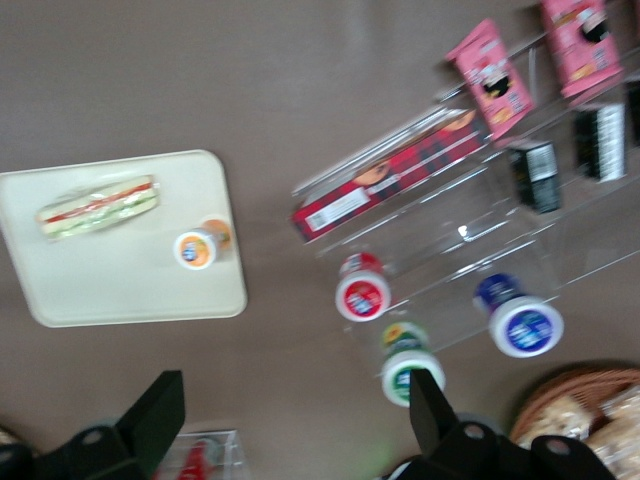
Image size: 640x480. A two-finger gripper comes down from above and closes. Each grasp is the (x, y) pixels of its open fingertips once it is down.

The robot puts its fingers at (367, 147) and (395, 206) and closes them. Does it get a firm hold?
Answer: Yes

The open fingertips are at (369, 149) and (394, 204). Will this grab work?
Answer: Yes

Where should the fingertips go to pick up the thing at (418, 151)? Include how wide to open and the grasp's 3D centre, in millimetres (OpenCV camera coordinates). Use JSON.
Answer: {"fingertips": [[369, 153], [395, 200]], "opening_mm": 66, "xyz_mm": [70, -77, 466]}

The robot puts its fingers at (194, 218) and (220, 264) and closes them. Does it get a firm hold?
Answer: Yes

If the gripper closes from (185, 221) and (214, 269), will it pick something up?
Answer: Yes

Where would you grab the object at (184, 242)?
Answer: [[186, 223], [220, 264]]

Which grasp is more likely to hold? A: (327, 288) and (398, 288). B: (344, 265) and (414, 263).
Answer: A

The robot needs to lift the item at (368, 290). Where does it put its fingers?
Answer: [[329, 288], [397, 287]]

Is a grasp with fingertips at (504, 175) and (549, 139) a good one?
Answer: Yes

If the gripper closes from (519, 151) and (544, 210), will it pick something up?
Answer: No

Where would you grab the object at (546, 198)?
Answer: [[504, 185], [559, 168]]

